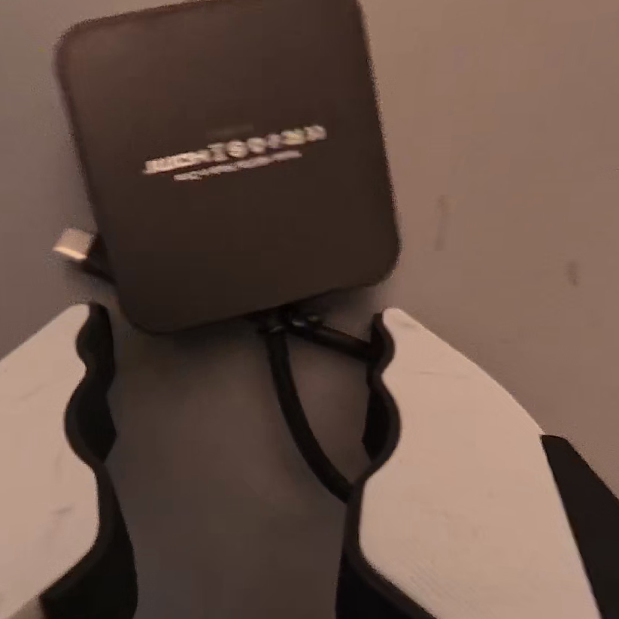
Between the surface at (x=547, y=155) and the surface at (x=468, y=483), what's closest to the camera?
the surface at (x=468, y=483)

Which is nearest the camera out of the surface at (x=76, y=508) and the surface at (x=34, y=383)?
the surface at (x=76, y=508)

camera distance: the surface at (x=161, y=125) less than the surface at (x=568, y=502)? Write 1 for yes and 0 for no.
0

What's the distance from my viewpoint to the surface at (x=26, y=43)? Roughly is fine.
13 centimeters

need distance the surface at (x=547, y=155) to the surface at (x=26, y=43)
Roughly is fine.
12 centimeters

